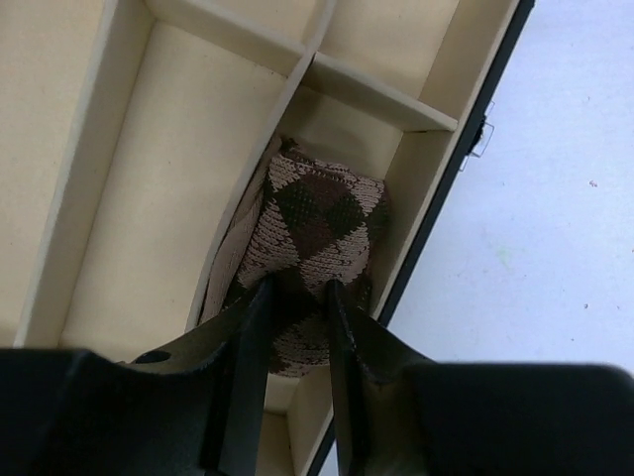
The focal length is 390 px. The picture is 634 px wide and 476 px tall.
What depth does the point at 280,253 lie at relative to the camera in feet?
0.43

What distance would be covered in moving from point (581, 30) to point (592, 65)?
19 millimetres

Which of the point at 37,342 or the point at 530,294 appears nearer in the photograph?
the point at 37,342

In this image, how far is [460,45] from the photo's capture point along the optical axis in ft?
0.52

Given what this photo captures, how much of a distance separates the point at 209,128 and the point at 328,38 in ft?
0.21

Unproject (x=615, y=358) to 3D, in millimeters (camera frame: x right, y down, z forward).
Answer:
(198, 78, 253)

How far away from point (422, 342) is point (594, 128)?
0.15 metres

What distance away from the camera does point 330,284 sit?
0.14 meters

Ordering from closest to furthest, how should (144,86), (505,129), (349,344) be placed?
(349,344), (144,86), (505,129)

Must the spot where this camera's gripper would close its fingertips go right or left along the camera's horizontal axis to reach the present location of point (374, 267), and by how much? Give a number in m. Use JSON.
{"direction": "right", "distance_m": 0.031}

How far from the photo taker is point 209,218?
0.17m

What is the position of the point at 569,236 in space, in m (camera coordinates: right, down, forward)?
(0.145, -0.002, 0.220)

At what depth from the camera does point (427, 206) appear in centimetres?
14.5

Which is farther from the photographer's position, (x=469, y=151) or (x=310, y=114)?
(x=310, y=114)

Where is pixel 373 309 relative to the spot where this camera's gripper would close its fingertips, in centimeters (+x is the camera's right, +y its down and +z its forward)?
(2.9, 1.0, 0.3)

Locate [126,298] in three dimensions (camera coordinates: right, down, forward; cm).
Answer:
(-8.6, 2.7, 17.5)

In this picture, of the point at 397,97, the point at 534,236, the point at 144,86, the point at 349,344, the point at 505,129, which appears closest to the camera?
the point at 349,344

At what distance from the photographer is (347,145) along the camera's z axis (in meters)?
0.18

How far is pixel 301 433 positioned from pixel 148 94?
163mm

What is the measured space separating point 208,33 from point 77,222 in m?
0.09

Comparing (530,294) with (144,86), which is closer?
(144,86)

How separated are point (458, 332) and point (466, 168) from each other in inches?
3.69

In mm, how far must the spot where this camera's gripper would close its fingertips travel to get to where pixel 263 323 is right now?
34

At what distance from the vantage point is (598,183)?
21.4 cm

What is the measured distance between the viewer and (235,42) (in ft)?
0.46

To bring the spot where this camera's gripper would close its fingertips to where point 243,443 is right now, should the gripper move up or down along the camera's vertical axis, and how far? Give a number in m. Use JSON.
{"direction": "down", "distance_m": 0.030}

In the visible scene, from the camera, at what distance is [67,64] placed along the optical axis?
14.6 centimetres
